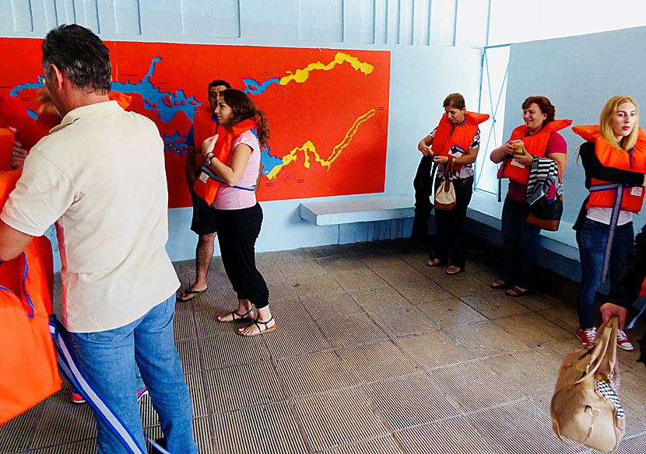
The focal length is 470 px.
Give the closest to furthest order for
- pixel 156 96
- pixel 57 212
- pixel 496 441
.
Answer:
1. pixel 57 212
2. pixel 496 441
3. pixel 156 96

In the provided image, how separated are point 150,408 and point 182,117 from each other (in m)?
2.68

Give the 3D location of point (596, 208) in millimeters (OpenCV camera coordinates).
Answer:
(1707, -114, 2955)

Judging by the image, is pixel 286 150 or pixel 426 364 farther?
pixel 286 150

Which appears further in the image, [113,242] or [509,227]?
[509,227]

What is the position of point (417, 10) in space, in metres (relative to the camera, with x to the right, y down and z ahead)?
(0.95, -2.19, 4.78)

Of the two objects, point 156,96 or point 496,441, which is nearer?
point 496,441

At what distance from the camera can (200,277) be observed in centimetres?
380

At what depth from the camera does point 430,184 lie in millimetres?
4492

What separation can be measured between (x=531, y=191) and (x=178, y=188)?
9.85 feet

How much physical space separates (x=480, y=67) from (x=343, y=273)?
280 centimetres

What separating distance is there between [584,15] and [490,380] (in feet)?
11.9

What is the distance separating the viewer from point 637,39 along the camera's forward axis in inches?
139

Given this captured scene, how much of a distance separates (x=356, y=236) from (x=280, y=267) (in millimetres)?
1104

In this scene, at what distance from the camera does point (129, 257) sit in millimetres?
1477

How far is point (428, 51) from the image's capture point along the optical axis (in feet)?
16.2

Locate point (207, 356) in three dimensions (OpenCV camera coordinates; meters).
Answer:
(-0.71, 0.79, 2.90)

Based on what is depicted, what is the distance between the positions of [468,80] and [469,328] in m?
3.04

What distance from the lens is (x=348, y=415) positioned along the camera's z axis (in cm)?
238

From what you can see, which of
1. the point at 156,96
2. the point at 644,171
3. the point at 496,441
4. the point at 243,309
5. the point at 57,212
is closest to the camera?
the point at 57,212

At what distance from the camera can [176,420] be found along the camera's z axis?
6.08ft

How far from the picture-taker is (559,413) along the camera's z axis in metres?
1.53

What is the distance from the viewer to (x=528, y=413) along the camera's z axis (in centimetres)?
239
